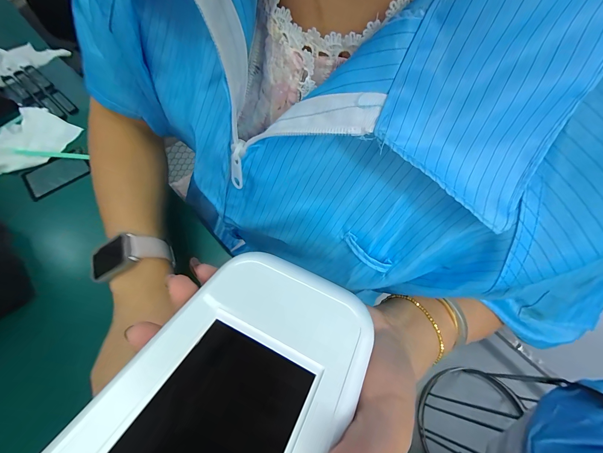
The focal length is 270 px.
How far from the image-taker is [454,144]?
11.8 cm

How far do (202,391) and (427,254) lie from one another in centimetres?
13.9

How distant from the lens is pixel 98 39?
20.6cm

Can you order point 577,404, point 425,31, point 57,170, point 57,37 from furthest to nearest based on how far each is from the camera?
point 57,37, point 577,404, point 57,170, point 425,31

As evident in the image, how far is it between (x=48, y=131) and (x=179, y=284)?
1.466ft

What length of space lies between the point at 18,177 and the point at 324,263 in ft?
1.50

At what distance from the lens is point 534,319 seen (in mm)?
253

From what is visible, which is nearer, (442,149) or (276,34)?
(442,149)

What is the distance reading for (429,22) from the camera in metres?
0.11

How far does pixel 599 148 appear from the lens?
10.9cm

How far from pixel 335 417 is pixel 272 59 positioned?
17.8cm

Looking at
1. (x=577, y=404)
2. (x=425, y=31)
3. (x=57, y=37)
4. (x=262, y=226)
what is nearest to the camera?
(x=425, y=31)

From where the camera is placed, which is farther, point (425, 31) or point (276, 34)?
point (276, 34)

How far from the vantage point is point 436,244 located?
15.9 centimetres

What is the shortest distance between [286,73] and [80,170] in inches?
15.32

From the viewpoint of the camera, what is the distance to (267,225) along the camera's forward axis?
230 millimetres

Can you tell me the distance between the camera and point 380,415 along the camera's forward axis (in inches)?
4.55

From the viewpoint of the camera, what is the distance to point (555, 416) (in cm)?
45.1

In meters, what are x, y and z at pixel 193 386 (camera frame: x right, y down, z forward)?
(-0.046, 0.068, 0.117)

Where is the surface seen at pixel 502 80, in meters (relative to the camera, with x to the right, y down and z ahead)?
(0.079, -0.057, 0.108)

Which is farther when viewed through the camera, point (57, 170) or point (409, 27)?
point (57, 170)

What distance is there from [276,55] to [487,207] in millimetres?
132

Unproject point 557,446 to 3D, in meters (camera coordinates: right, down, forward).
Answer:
(0.393, 0.337, 0.420)
